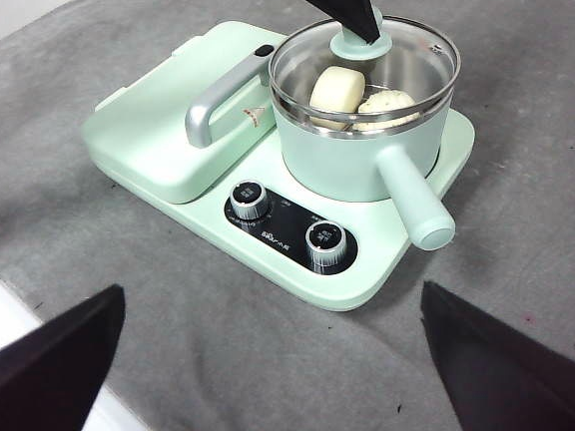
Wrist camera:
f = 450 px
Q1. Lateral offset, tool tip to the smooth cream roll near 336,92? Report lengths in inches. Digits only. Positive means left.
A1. -2.3

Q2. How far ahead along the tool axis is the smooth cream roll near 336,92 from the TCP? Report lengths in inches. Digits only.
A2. 12.0

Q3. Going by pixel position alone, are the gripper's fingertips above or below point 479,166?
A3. below

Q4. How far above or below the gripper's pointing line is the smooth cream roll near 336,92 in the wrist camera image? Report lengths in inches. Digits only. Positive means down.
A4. -0.3

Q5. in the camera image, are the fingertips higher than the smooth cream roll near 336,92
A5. no

